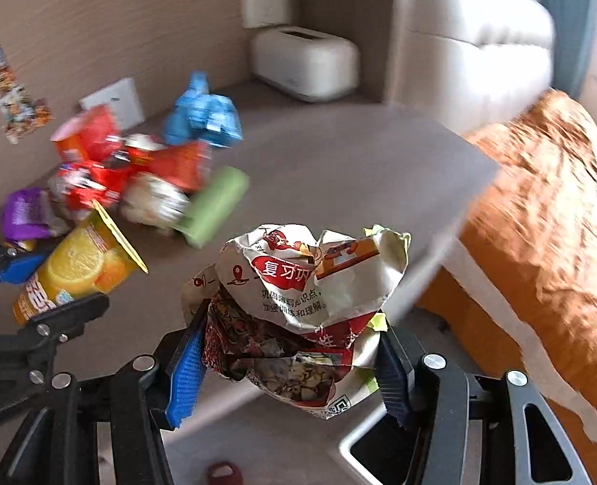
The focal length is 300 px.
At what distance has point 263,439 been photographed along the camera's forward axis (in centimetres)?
78.7

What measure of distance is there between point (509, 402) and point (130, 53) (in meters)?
0.527

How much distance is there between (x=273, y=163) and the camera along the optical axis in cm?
33.1

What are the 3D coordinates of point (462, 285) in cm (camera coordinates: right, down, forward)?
(42.6, 11.4, 68.2)

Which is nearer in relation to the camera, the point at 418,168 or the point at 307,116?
the point at 418,168

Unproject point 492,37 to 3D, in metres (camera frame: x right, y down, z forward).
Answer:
(0.571, -0.582, 0.564)

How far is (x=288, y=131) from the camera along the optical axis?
0.371m

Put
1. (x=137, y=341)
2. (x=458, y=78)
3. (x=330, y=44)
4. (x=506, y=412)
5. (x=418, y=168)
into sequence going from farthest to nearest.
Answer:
(x=458, y=78), (x=330, y=44), (x=418, y=168), (x=137, y=341), (x=506, y=412)

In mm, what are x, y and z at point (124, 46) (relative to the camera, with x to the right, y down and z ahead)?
(-258, -292, 315)

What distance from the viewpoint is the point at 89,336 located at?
0.202 meters

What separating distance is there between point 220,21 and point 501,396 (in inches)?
21.53

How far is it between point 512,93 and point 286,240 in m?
1.156

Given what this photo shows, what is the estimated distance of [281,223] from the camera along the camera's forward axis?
0.903ft

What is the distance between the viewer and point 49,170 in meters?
0.356

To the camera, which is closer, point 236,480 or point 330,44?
point 330,44

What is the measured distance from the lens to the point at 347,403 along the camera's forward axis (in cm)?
8.8

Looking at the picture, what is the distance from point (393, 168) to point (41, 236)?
412 millimetres

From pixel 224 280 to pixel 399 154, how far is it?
0.313 metres

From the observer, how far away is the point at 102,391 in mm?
62

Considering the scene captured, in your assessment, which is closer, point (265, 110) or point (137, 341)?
point (137, 341)

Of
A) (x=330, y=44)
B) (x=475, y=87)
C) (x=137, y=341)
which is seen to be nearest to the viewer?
(x=137, y=341)

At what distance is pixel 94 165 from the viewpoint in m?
0.253

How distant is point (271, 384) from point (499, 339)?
809 millimetres
